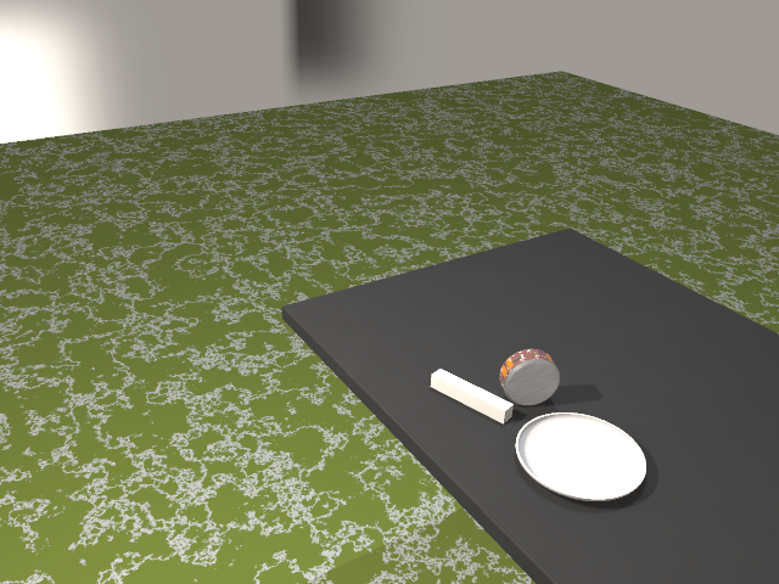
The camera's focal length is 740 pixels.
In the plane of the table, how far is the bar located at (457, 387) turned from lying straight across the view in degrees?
~40 deg.

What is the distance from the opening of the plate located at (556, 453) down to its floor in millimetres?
~12 mm.

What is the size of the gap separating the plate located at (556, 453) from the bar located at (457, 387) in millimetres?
~33 mm.

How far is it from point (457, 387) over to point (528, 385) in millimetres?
~106 mm.

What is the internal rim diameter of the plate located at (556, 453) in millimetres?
~167 mm.

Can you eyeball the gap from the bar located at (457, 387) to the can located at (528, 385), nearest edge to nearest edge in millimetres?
~11 mm.

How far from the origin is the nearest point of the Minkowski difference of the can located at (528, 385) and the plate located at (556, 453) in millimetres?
~35 mm.

